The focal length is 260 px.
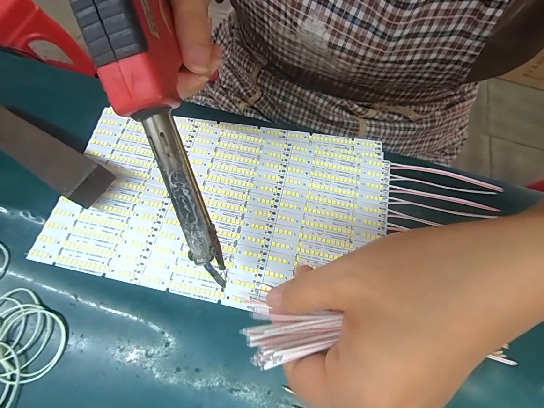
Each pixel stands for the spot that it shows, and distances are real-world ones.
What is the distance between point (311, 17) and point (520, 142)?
1389 mm

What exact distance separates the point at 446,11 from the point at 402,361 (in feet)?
0.669

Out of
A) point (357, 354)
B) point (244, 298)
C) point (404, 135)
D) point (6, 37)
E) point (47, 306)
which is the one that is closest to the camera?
point (357, 354)

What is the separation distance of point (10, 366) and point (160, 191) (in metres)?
0.164

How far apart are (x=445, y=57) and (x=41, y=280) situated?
36.2 centimetres

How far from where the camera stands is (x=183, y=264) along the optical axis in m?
0.193

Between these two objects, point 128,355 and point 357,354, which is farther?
point 128,355

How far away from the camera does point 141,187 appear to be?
21.5 cm

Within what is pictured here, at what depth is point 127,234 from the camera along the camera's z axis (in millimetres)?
201

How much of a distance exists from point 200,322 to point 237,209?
3.69 inches

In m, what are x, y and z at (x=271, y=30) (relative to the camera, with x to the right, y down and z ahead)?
(-0.001, -0.153, 0.231)

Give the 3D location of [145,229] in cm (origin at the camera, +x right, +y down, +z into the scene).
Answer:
(-9.7, 2.0, 20.1)

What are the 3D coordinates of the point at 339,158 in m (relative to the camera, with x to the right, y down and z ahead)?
(0.059, -0.040, 0.229)

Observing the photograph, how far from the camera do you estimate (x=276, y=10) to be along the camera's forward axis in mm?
210

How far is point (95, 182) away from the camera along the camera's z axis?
19.3cm

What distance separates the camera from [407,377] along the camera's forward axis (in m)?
0.098

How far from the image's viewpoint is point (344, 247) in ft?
0.656

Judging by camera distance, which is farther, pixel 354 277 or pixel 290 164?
pixel 290 164

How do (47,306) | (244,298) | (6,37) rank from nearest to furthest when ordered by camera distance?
(244,298) → (47,306) → (6,37)

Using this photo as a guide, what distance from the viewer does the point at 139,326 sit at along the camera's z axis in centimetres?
20.4

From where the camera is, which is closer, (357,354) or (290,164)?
(357,354)

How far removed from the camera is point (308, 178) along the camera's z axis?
0.221m

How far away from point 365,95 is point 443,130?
0.125 m
